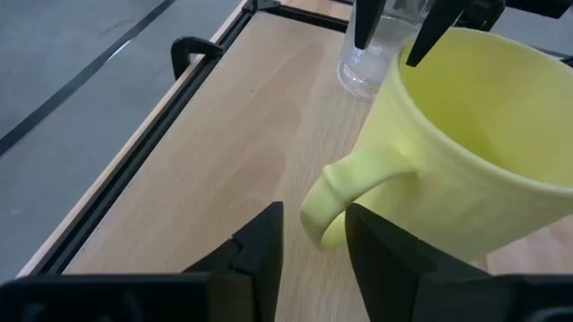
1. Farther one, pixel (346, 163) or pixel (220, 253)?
pixel (346, 163)
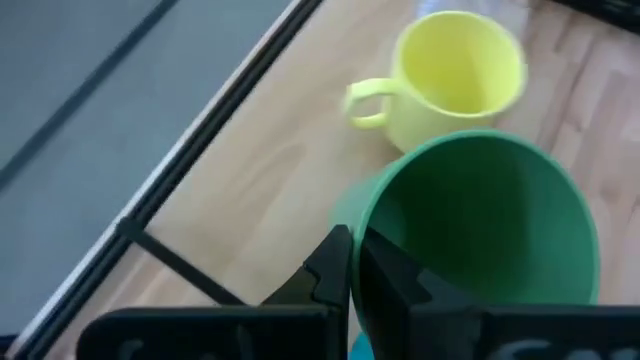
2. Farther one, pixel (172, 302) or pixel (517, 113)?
pixel (517, 113)
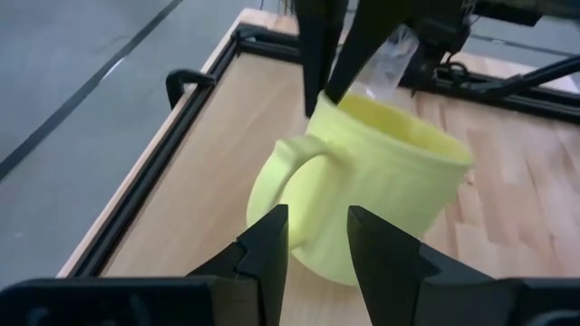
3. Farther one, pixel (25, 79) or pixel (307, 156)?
pixel (25, 79)
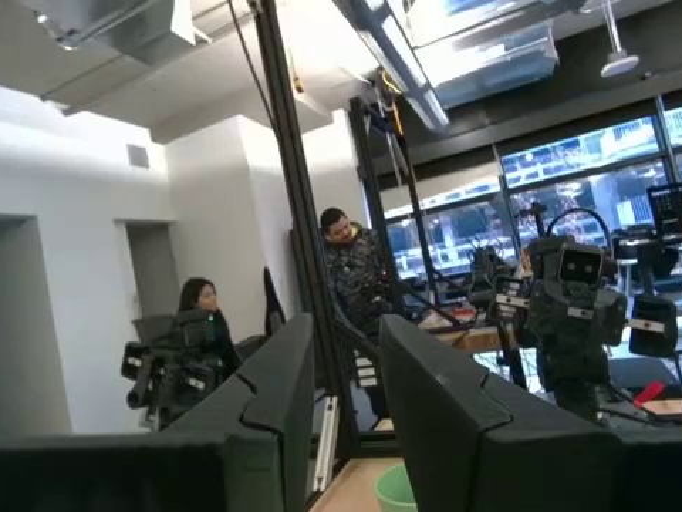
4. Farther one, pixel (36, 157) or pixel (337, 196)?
pixel (337, 196)
